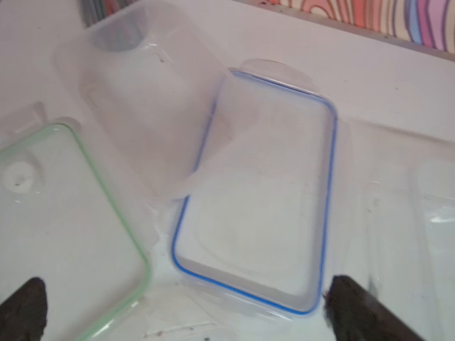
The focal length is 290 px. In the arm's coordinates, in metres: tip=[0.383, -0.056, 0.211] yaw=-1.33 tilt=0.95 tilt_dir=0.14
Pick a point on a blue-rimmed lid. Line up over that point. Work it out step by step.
Blue-rimmed lid: pixel (251, 228)
Where the gripper would land: (157, 292)
Error right in the image ≈ 0.095 m
Error up in the image ≈ 0.055 m
Image right, in the arm's axes = (cos(yaw), sin(yaw)) = (cos(-1.33), sin(-1.33)) = (0.238, -0.971)
Image up, in the arm's axes = (-sin(yaw), cos(yaw)) = (0.971, 0.238)
Move = error right · image right + error up · image up = 0.095 · (0.238, -0.971) + 0.055 · (0.971, 0.238) = (0.076, -0.079) m
New position = tip + move = (0.383, -0.056) + (0.076, -0.079) = (0.459, -0.135) m
Length of the move = √(0.076² + (-0.079)²) = 0.110 m
Lined up already (within 0.02 m)? 0.110 ≥ 0.02, so no
